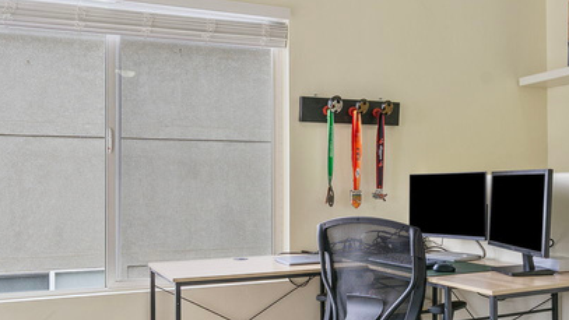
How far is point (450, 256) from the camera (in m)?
3.535
